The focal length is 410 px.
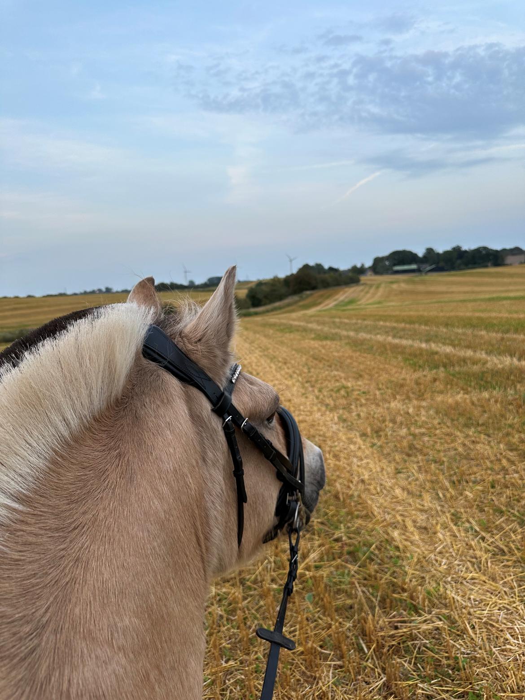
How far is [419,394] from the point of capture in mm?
9750

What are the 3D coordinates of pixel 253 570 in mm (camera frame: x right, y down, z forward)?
(-94, 2248, 4211)

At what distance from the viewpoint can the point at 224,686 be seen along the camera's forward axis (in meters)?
2.91

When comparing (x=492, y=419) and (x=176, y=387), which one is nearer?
(x=176, y=387)

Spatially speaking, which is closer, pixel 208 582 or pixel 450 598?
pixel 208 582

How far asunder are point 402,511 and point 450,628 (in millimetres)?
1858

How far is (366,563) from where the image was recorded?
4117mm

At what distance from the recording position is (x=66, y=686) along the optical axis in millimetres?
910

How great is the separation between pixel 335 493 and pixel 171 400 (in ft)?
15.9

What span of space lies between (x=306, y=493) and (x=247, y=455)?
33.9 inches

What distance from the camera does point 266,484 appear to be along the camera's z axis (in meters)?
1.92

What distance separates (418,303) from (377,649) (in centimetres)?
4205

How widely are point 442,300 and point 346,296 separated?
20.2 metres

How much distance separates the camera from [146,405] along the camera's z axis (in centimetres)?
132

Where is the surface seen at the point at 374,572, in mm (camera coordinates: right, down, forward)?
(1077, 2138, 3973)

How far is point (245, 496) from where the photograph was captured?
1.65m

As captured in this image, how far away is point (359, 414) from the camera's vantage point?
8.83m

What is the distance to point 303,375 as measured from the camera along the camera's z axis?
12906 millimetres

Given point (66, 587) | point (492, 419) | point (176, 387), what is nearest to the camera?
point (66, 587)

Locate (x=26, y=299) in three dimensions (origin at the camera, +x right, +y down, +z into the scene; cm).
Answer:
(-550, -118, 962)

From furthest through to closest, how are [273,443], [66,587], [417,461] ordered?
1. [417,461]
2. [273,443]
3. [66,587]

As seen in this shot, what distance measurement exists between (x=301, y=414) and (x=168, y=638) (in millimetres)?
8052

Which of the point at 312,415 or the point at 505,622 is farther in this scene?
the point at 312,415
